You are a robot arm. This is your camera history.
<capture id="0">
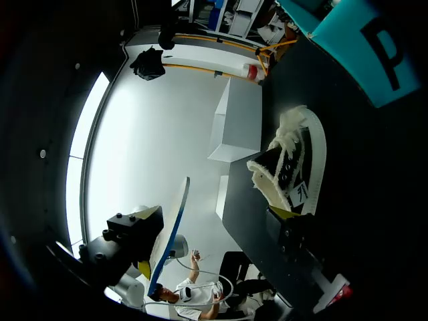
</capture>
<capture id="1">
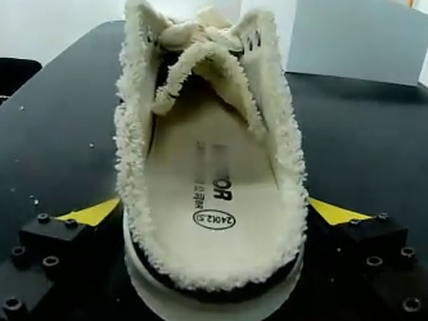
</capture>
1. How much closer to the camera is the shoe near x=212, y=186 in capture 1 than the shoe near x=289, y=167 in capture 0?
7 cm.
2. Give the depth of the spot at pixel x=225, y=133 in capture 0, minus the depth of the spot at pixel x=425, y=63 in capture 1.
-106 cm.
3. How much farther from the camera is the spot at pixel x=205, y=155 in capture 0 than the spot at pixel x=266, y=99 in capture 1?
155 cm.
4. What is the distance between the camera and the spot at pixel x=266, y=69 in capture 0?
164 cm.
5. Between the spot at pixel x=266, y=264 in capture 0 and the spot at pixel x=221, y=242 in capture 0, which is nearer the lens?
The spot at pixel x=266, y=264 in capture 0.
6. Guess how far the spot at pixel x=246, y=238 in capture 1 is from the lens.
10 cm.
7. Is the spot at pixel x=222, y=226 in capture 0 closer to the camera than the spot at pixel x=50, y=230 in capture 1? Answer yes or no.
No.
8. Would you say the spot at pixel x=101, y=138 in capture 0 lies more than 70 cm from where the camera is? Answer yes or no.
Yes.
